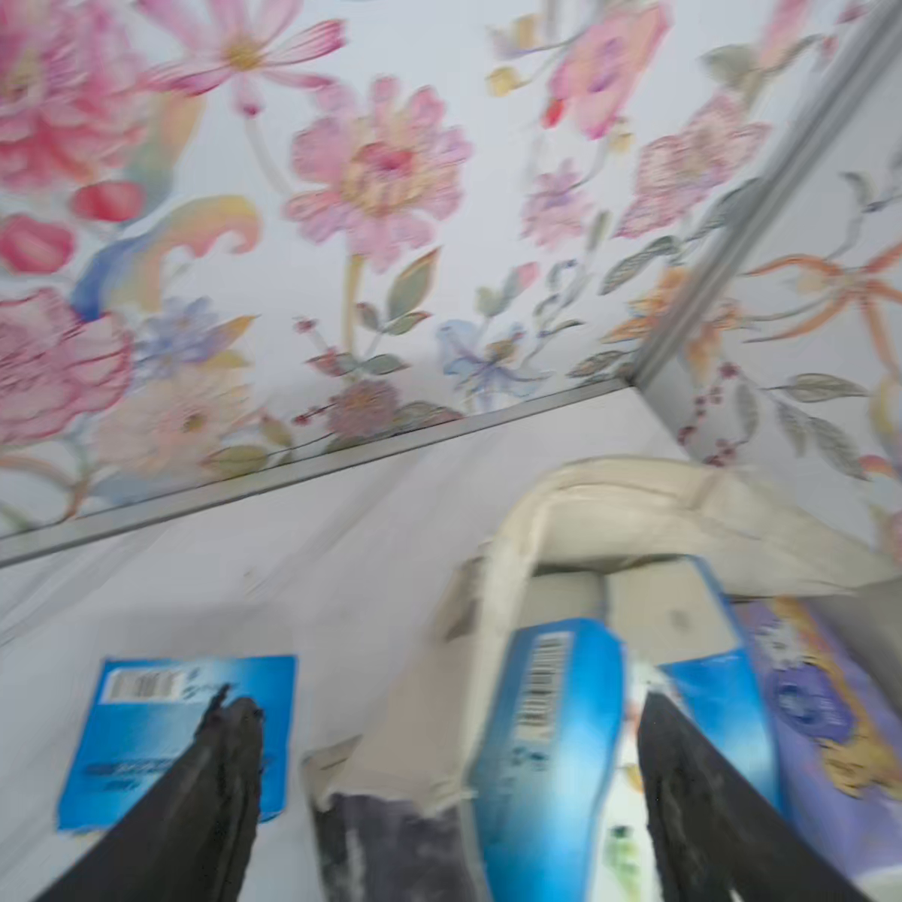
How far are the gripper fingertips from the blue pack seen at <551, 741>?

roughly 0.135 m

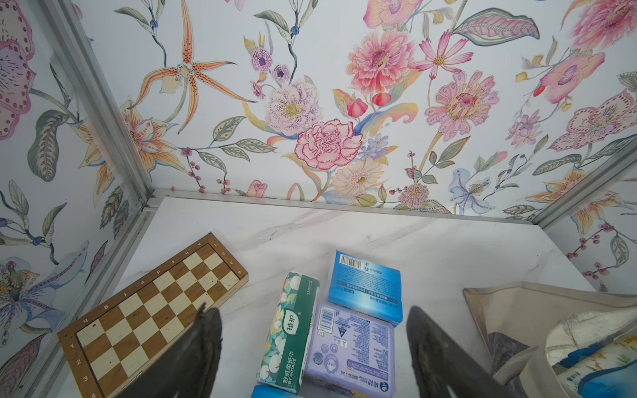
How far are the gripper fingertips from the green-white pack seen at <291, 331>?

roughly 0.253 m

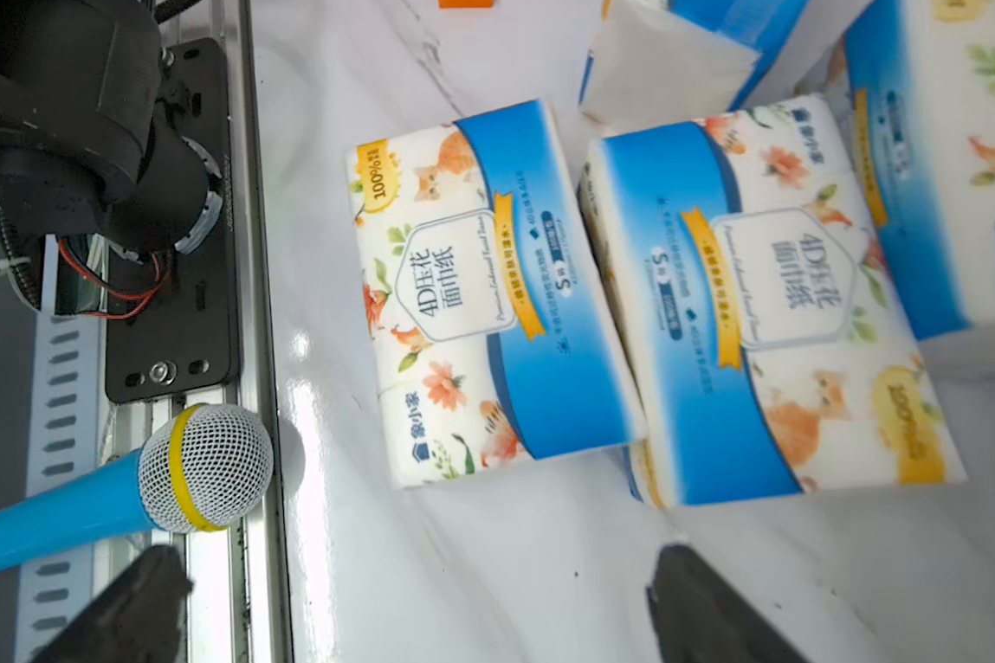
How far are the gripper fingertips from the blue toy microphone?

roughly 0.214 m

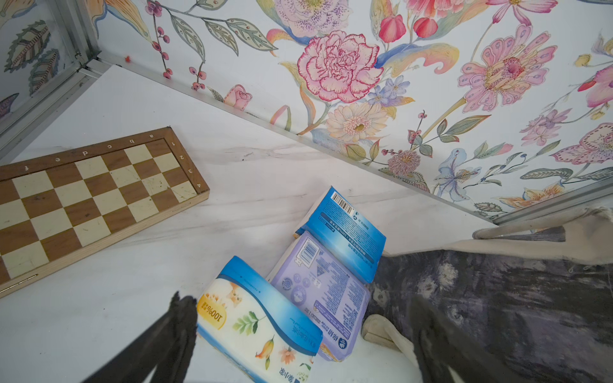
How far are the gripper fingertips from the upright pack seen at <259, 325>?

roughly 0.152 m

